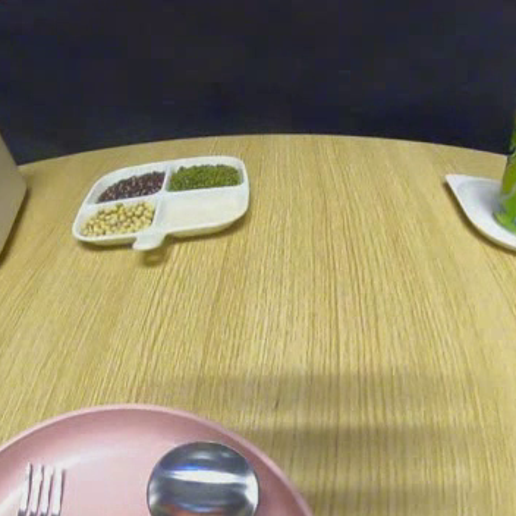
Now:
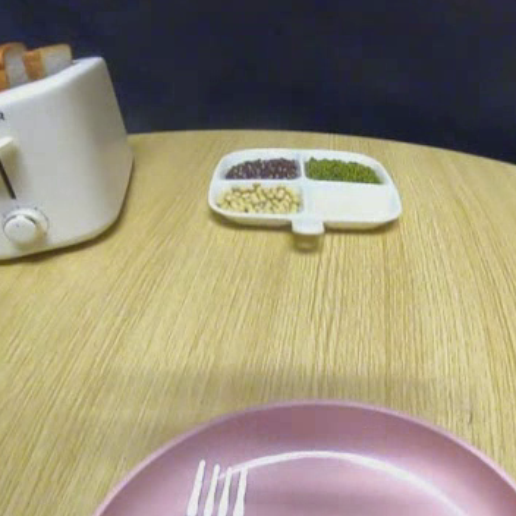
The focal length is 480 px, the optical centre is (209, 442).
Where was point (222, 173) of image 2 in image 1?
[93, 197]
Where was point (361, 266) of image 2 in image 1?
[200, 270]
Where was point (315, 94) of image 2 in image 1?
[200, 99]
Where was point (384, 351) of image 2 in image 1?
[202, 350]
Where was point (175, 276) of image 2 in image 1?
[40, 303]
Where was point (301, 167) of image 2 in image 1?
[166, 180]
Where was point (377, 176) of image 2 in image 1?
[237, 177]
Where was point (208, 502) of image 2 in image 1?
[34, 496]
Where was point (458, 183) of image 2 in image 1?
[328, 170]
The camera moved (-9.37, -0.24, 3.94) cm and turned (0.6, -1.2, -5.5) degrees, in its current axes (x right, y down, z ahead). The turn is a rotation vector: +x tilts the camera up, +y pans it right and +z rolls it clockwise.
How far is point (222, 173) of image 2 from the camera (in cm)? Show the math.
In image 1: (93, 197)
Lens distortion: too large to triangulate
Estimated depth: about 38.9 cm
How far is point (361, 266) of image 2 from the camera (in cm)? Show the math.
In image 1: (200, 270)
Lens distortion: too large to triangulate
Estimated depth: about 31.1 cm
